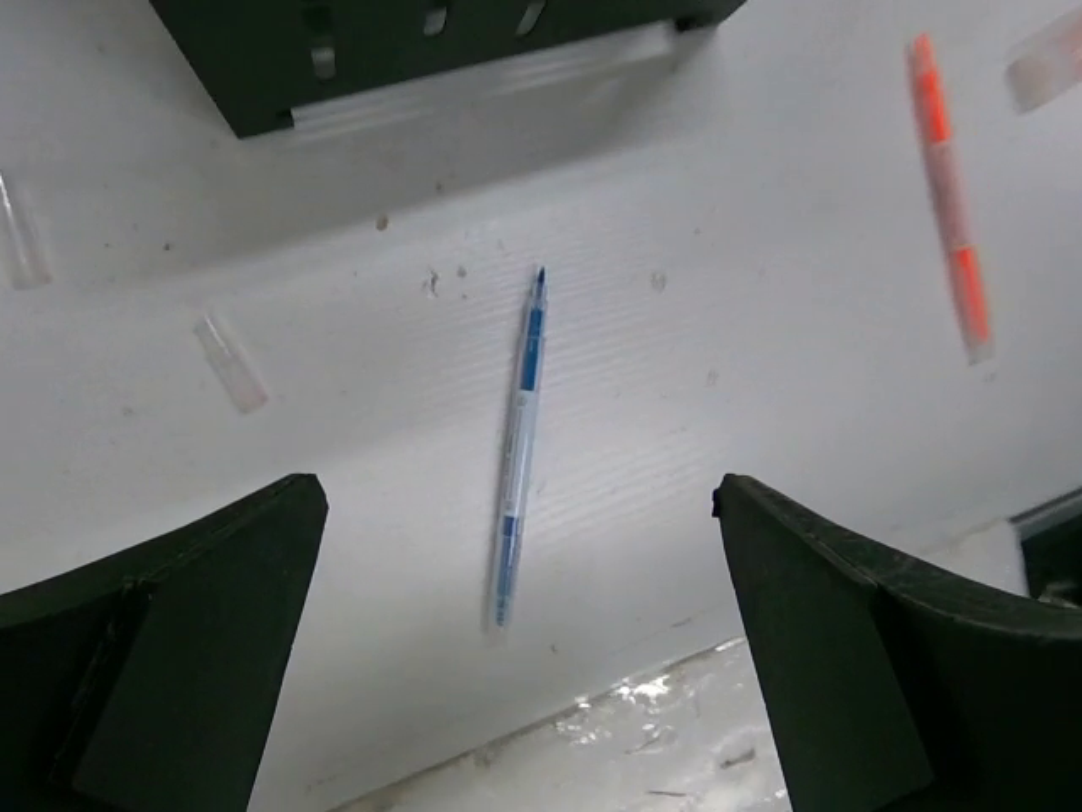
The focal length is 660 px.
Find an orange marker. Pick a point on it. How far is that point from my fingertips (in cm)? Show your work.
Where the fingertips would meet: at (519, 487), depth: about 14.9 cm
Orange marker: at (934, 117), depth: about 28.8 cm
Forward = object depth - fingertip depth = 28.8 - 14.9 = 13.9 cm
Right of the fingertips: about 17.7 cm
Down from the fingertips: about -14.7 cm
Total distance = sqrt(forward^2 + right^2 + down^2) = sqrt(13.9^2 + 17.7^2 + (-14.7)^2) = 26.9 cm
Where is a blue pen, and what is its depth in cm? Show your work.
Position in the image: (524, 410)
Opposite edges: (497, 628), (540, 270)
Apparent size = sqrt((540 - 497)^2 + (628 - 270)^2) = 361 px
Actual size: about 14.0 cm
Distance from the camera = focal length * actual size / apparent size = 660 * 14.0 / 361 = 25.6 cm
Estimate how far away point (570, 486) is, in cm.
26.4
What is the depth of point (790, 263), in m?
0.28
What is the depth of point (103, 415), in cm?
21.8
